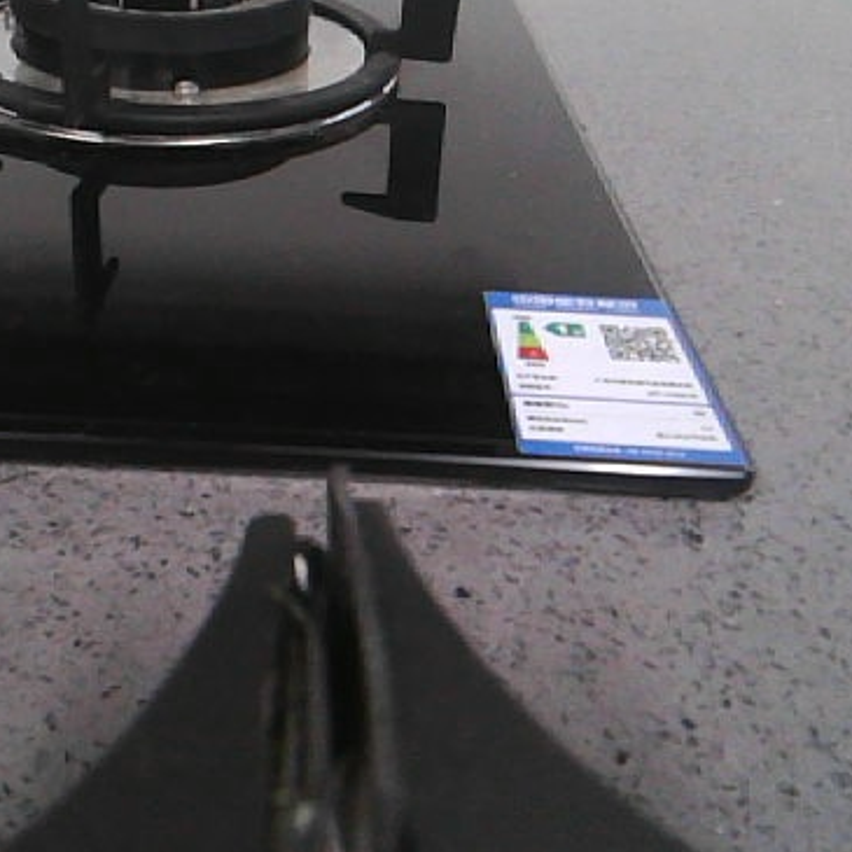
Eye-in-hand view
The blue label at x=610, y=376 sits on which side of the fingers, left or right?
right
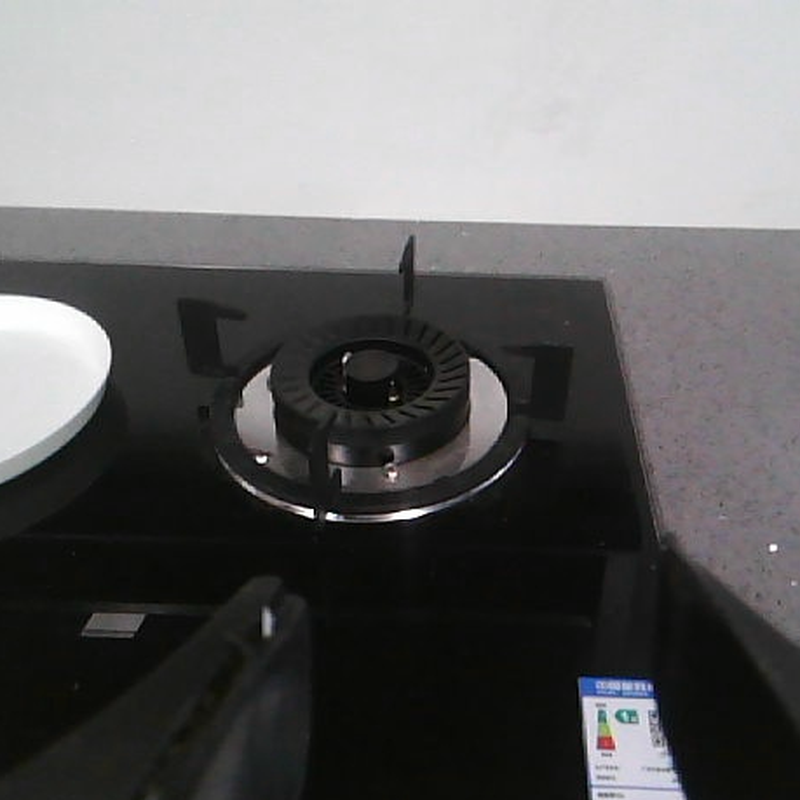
The energy label sticker at x=631, y=752 sits on which side of the fingers, left or right?
right
